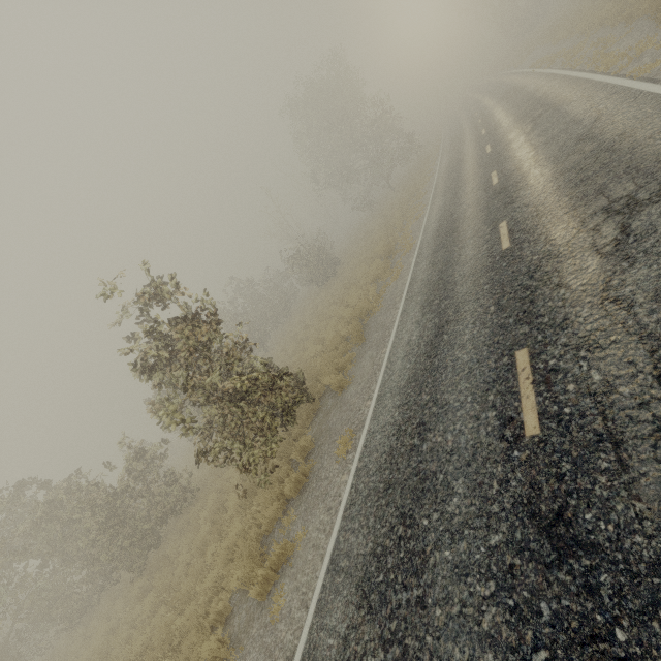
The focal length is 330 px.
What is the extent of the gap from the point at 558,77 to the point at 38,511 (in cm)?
2797

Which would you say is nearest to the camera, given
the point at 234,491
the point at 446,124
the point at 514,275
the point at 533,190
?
the point at 514,275

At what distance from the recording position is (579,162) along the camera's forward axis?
7.52 metres

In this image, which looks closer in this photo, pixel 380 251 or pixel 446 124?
pixel 380 251

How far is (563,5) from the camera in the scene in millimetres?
28484

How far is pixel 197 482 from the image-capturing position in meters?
16.0

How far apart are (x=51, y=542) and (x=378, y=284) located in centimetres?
1839

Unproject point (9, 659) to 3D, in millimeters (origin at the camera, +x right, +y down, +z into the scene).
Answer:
(-13167, 13507, 13570)

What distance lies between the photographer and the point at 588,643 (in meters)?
2.42

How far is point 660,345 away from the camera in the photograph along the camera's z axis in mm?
3439

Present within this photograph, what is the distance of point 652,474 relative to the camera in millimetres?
2785

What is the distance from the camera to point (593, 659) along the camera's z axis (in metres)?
2.35

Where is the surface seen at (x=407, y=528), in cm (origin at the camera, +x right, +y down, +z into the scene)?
(103, 266, 444)

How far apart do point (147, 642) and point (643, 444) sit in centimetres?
1165

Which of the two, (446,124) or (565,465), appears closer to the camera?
(565,465)

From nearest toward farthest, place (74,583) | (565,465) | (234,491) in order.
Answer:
(565,465) → (234,491) → (74,583)

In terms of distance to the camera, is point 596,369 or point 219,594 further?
point 219,594

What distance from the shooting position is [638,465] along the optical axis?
2898 millimetres

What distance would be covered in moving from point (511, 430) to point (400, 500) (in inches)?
75.8

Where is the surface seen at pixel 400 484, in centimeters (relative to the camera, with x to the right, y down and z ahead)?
(108, 239, 512)

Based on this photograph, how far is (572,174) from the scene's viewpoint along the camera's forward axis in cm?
741
